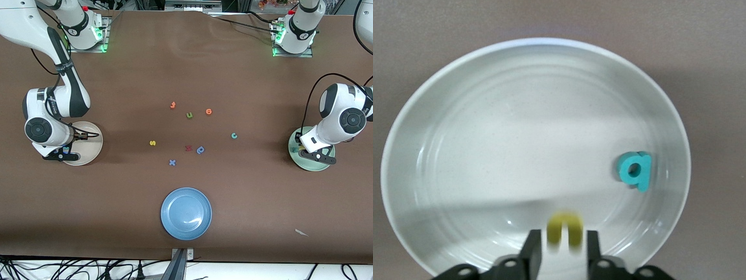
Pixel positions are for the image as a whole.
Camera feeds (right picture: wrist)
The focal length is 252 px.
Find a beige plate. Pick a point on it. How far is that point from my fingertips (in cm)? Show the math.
Where the fingertips would meet: at (565, 245), depth ≈ 16.4 cm
Beige plate: at (503, 127), depth ≈ 16.6 cm
Ahead = object depth - fingertip depth = 16.6 - 16.4 = 0.2 cm
Right of the fingertips ≈ -4.1 cm
Down from the fingertips ≈ -7.7 cm
Distance = sqrt(ahead^2 + right^2 + down^2) = sqrt(0.2^2 + (-4.1)^2 + (-7.7)^2) = 8.7 cm
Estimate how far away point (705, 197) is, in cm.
22.1
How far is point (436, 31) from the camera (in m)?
0.143
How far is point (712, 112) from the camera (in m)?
0.191
